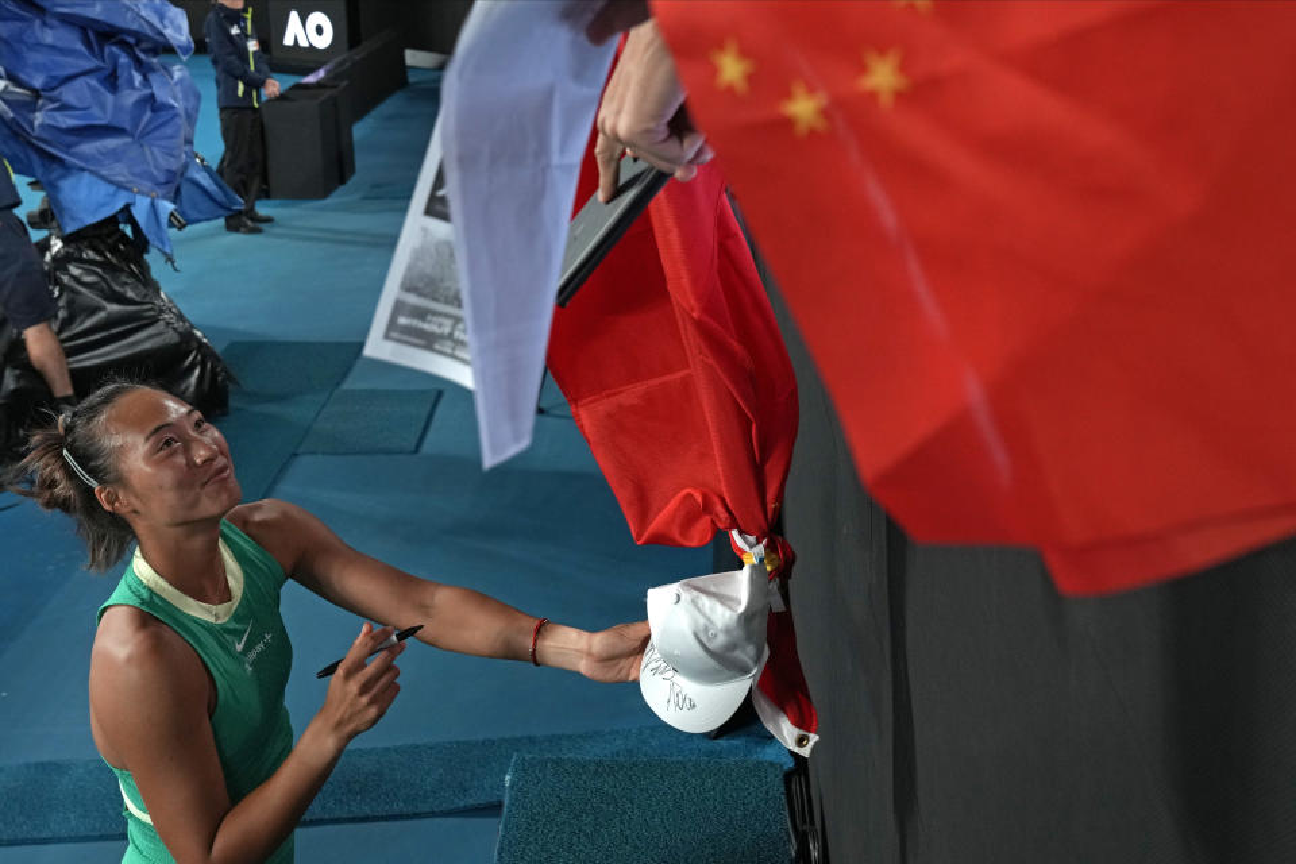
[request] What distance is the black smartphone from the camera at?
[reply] 154 cm.
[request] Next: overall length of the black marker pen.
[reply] 16 cm.
